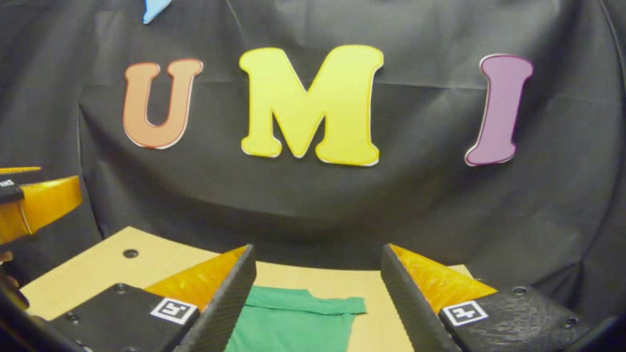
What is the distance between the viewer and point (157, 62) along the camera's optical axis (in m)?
0.617

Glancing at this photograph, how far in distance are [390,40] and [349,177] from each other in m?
0.385

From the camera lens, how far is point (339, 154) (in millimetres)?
600

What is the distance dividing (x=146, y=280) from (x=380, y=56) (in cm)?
86.3

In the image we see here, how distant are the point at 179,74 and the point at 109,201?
64.9 centimetres

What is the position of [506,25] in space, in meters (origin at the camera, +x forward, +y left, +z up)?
(0.398, -0.501, 0.412)

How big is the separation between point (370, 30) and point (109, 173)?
1033 millimetres

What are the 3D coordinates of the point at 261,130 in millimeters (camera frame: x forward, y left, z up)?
(620, 131, 125)

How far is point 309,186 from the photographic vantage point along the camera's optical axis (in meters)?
0.644

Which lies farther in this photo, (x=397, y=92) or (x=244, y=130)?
(x=244, y=130)

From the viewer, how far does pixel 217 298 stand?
93mm

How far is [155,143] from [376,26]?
2.386 feet

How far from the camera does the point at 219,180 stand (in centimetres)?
68.4

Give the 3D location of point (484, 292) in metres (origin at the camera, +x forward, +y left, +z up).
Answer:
(0.081, -0.071, -0.061)

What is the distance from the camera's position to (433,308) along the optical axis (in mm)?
80

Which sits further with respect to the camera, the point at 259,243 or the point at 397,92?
the point at 259,243

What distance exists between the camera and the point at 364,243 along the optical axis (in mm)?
691

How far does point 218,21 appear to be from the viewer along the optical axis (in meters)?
0.561

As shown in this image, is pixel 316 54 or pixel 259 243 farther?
pixel 259 243

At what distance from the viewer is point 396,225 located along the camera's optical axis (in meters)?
0.656

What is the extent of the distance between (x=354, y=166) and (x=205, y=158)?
15.92 inches
